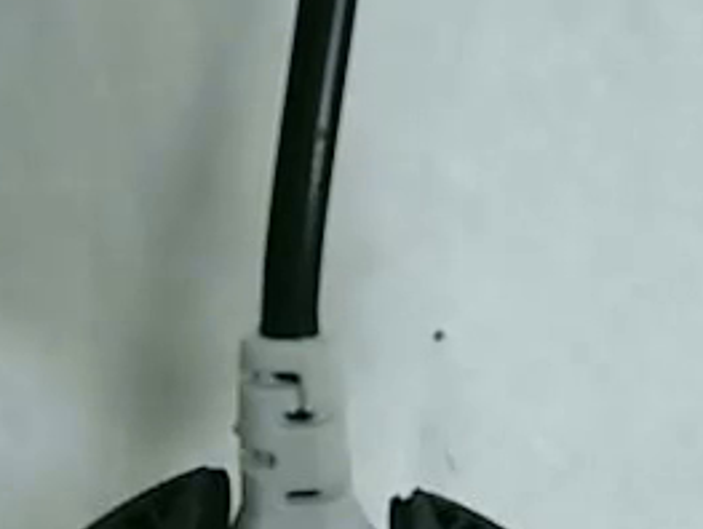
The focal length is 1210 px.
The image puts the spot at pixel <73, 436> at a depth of 15 cm.
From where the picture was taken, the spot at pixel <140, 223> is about 14 cm away.
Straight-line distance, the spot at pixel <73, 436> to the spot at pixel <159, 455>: 1 cm.
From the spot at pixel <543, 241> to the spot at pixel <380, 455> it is 3 cm.
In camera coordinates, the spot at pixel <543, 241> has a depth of 14 cm.
